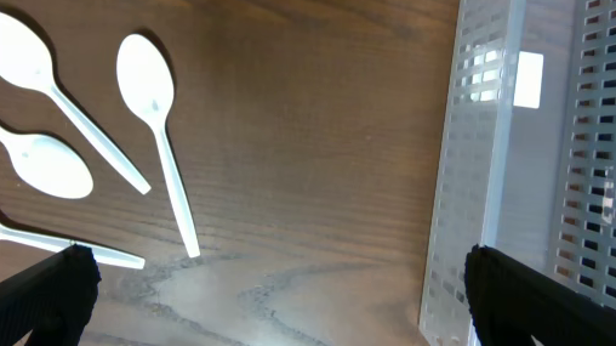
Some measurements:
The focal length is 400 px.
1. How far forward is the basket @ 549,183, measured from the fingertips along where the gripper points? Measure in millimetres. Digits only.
202
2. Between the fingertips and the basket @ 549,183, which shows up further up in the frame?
the basket @ 549,183
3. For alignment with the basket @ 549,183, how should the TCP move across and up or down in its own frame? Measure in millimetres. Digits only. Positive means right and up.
228, -112
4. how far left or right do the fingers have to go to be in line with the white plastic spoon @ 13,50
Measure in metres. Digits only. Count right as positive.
-0.188
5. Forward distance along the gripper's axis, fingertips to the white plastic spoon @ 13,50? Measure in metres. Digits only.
0.204
